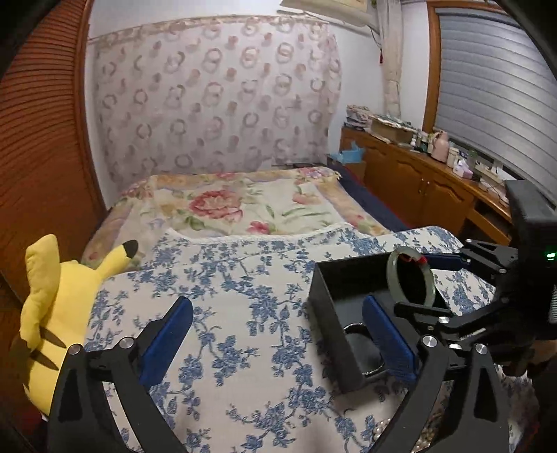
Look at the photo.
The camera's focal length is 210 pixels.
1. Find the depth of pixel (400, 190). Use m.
1.46 m
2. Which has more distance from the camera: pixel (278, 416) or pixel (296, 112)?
pixel (296, 112)
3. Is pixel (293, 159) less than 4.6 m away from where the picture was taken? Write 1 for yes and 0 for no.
1
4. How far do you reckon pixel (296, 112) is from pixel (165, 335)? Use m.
2.08 m
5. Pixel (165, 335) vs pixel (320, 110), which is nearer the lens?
pixel (165, 335)
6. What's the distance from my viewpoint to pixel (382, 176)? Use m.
1.60 m
